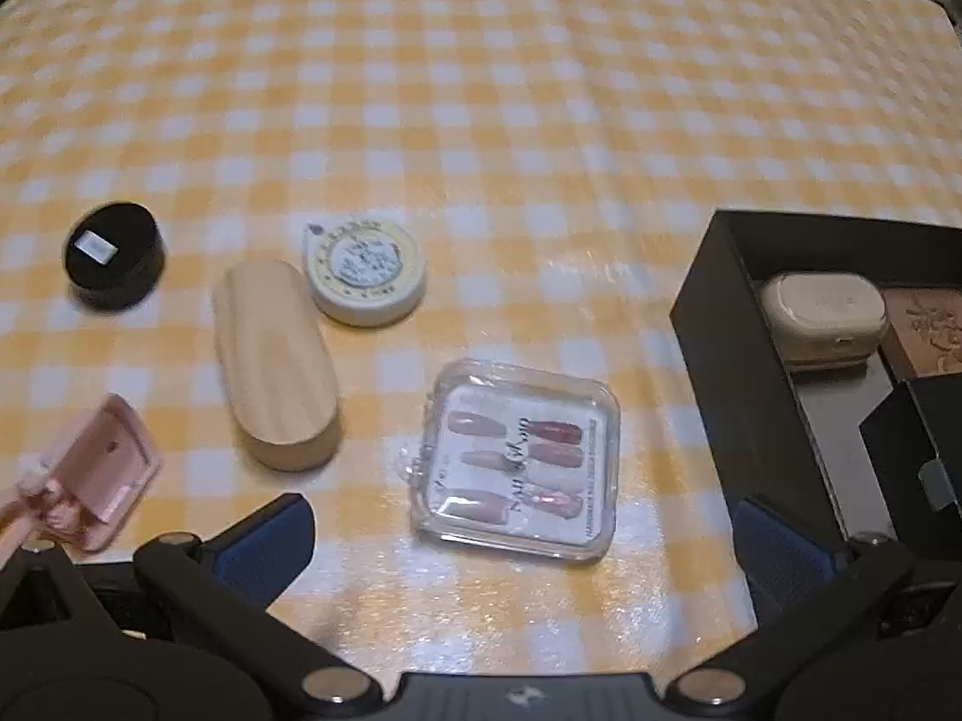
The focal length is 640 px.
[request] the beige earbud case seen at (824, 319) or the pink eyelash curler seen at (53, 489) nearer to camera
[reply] pink eyelash curler
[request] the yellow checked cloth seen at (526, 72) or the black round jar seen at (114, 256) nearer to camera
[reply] black round jar
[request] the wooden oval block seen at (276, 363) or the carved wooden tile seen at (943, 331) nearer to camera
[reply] wooden oval block
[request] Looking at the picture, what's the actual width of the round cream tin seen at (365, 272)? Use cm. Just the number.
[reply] 4.9
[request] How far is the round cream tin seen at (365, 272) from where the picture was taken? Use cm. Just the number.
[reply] 25.9
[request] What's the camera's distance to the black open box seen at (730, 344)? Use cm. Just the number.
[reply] 23.4
